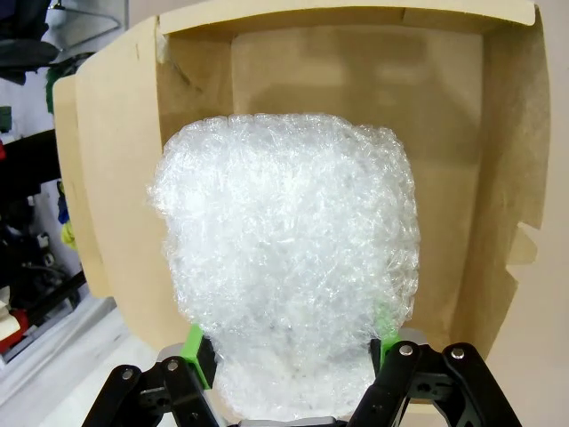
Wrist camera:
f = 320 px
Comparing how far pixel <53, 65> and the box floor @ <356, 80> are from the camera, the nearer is the box floor @ <356, 80>.
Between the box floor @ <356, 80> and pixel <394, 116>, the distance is 4 centimetres.
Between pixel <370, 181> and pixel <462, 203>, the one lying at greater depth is pixel <462, 203>.
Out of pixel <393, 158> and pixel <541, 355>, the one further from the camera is pixel <541, 355>.
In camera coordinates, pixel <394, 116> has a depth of 20 centimetres.
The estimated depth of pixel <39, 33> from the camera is 99 centimetres.
